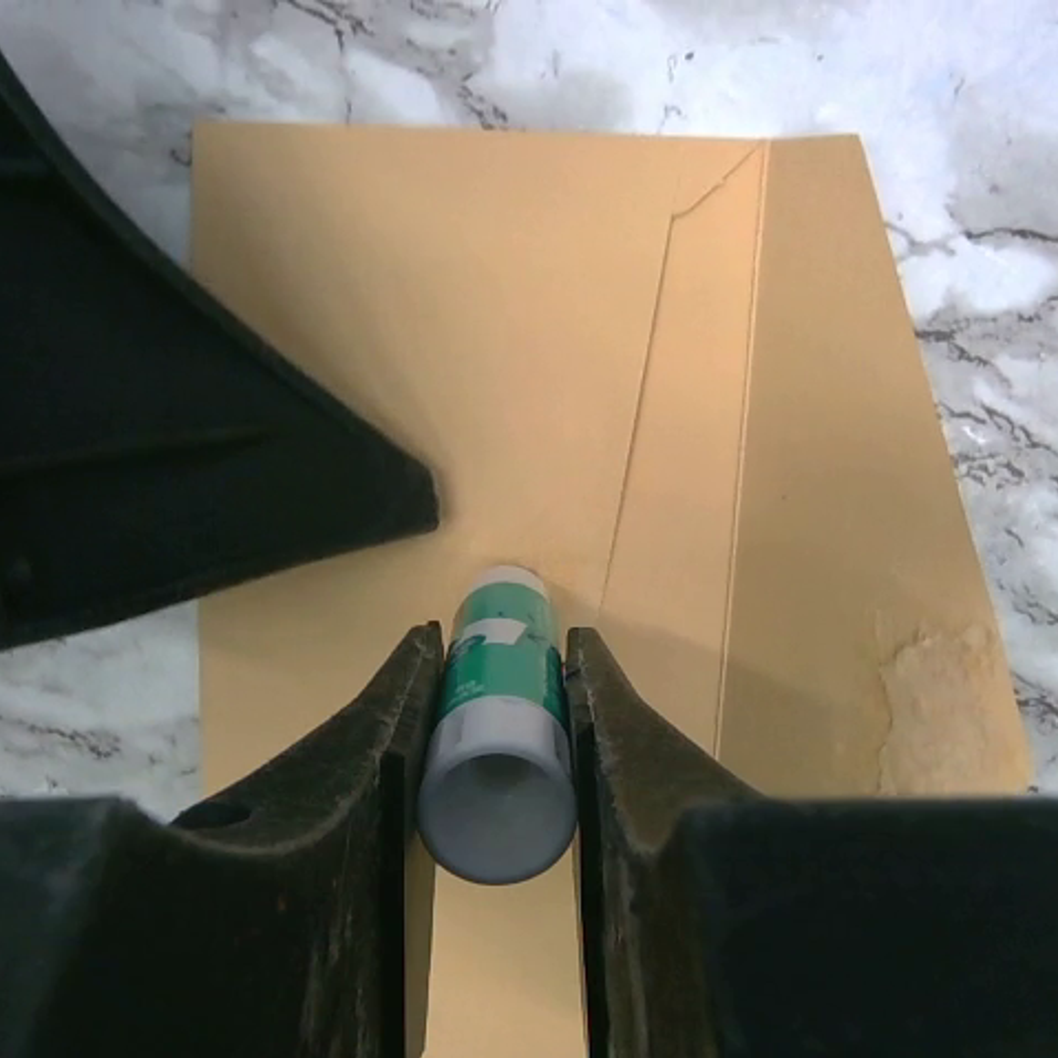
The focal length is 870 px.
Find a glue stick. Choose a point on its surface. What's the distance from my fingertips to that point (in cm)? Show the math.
Where the fingertips would meet: at (516, 650), depth ≈ 14.9 cm
Glue stick: at (495, 811), depth ≈ 10.7 cm
Ahead = object depth - fingertip depth = 10.7 - 14.9 = -4.2 cm
Right of the fingertips ≈ -0.1 cm
Down from the fingertips ≈ 1.5 cm
Distance = sqrt(ahead^2 + right^2 + down^2) = sqrt((-4.2)^2 + (-0.1)^2 + 1.5^2) = 4.5 cm
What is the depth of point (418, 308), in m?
0.170
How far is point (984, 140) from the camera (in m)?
0.161
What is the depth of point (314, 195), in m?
0.167
